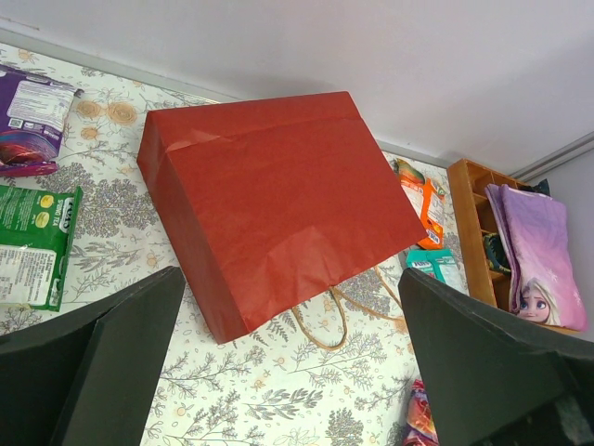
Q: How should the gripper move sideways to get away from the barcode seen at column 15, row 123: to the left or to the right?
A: Right
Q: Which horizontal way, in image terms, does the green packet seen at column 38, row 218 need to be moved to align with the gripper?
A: Right
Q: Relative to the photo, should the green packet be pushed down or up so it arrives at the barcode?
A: Up
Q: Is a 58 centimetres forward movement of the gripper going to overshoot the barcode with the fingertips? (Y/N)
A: Y
